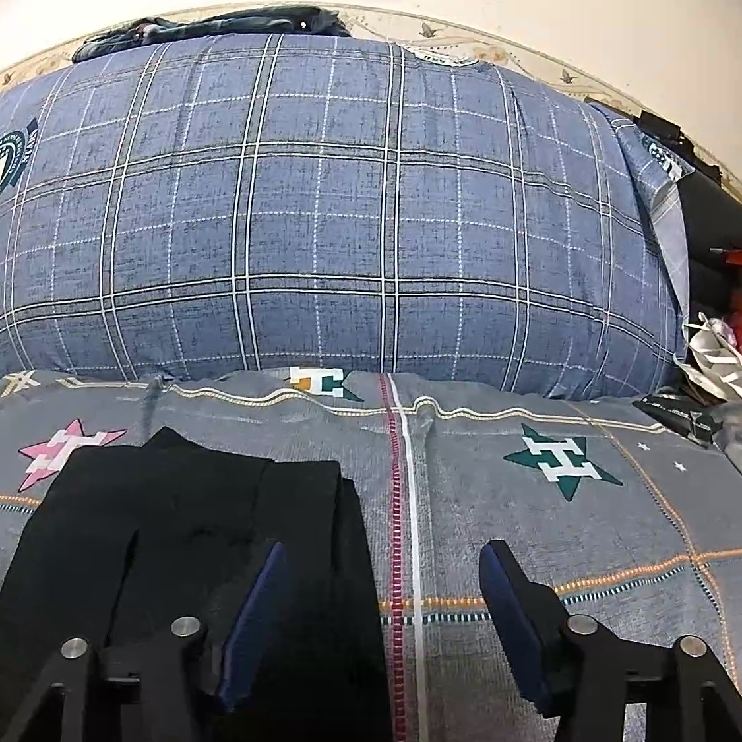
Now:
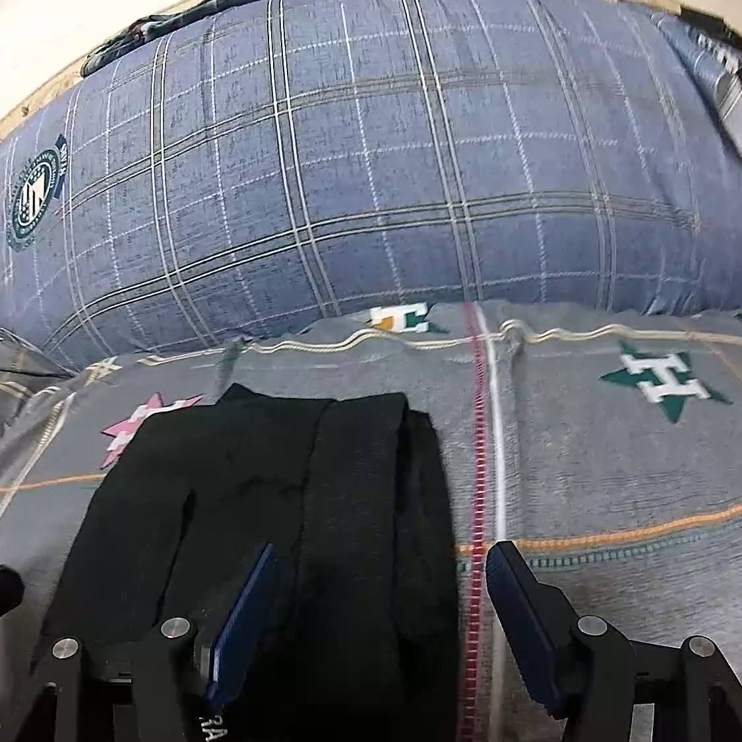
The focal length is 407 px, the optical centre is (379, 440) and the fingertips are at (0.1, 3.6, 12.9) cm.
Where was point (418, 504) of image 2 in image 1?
[348, 561]
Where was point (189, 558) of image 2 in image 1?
[135, 598]
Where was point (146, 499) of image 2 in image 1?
[89, 532]
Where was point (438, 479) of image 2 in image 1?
[362, 540]
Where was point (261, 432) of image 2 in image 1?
[206, 483]
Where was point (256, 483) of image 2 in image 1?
[205, 532]
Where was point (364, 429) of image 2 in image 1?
[303, 491]
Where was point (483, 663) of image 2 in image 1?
[410, 703]
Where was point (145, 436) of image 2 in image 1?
[79, 469]
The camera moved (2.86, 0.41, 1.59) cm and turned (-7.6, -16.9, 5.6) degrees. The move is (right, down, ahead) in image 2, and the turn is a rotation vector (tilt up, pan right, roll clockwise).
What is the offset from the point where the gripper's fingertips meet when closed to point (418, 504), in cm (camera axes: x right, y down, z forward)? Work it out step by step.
In image 1: (348, 561)
Lens distortion: small
Corrected for the turn = (348, 561) rotated by (7.6, 16.9, -5.6) degrees = (478, 503)
Shift in x = 478 − 418 = 60 px
Pixels from centre = 478 − 379 = 99 px
Depth = (focal length × move right − pixels from centre × move ahead) / shift = (407 × 2.86 − 99 × 1.59) / 60 = (1164.02 − 157.41) / 60 = 1006.61 / 60 = 16.8 cm
Right of the camera = (x − centre x) × depth / focal length = (418 − 379) × 16.8 / 407 = 1.6 cm
Down from the camera = (y − centre y) × depth / focal length = (504 − 440) × 16.8 / 407 = 2.6 cm
From the fingertips = (right, down, depth) − fingertips = (1.6, 2.6, 16.8) − (0.1, 3.6, 12.9) = (1.5, -1.0, 3.9) cm
Is that point where the fingertips would close? no
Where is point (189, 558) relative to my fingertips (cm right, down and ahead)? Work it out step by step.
In image 1: (135, 598)
Lens distortion: too large to triangulate
Depth ≈ 14.9 cm
Right of the camera ≈ -7.8 cm
Down from the camera ≈ 4.8 cm
From the fingertips = (right, down, depth) − fingertips = (-7.8, 4.8, 14.9) − (0.1, 3.6, 12.9) = (-7.9, 1.2, 2.0) cm
Is that point where the fingertips would close? no
